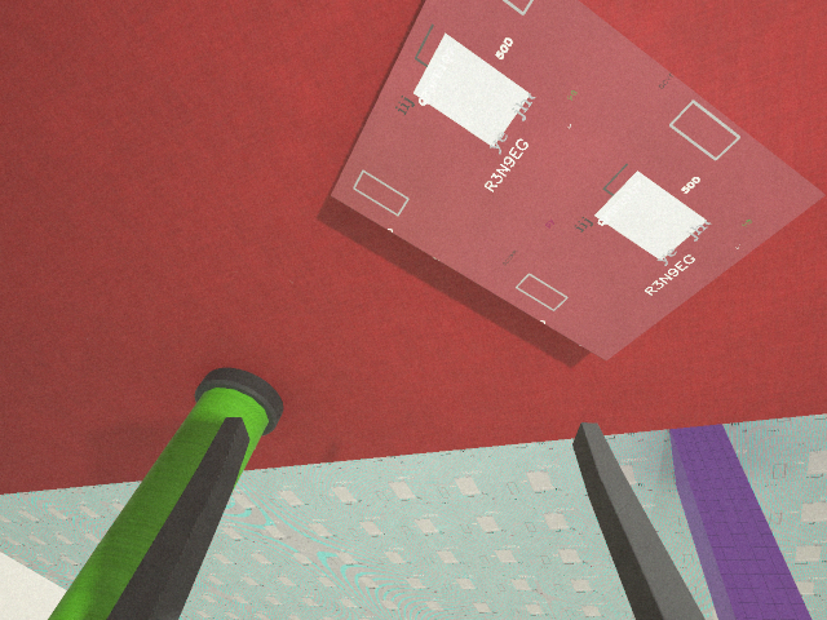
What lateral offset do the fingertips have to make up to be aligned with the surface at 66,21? left: 22 cm
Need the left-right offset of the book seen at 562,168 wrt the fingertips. right: 8 cm
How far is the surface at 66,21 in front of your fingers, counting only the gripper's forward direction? about 25 cm
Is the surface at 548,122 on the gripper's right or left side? right
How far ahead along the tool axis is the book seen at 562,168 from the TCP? about 17 cm
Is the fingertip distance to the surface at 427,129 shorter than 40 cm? yes
